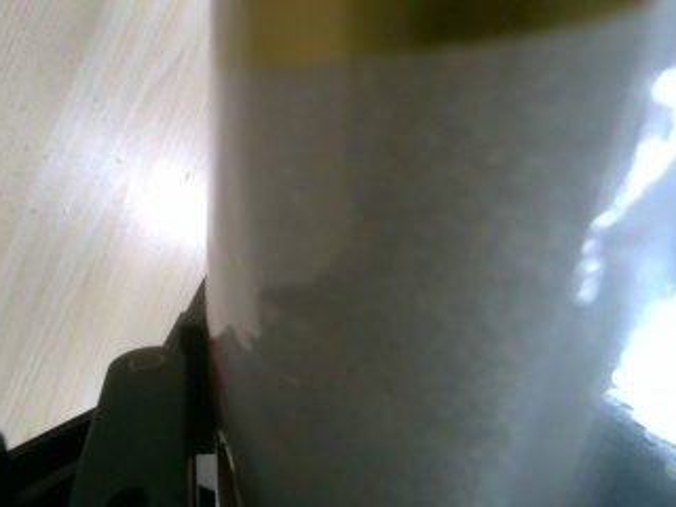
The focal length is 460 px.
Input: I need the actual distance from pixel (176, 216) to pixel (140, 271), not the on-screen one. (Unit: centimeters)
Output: About 4.9 centimeters apart.
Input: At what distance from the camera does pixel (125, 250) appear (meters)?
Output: Roughly 0.273 meters.
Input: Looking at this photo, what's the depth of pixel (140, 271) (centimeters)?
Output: The camera is 29.9 centimeters from pixel (140, 271).
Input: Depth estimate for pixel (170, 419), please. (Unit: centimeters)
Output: 5.9 centimeters.
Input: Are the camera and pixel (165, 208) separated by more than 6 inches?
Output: yes
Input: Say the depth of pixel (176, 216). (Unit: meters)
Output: Around 0.324 meters.
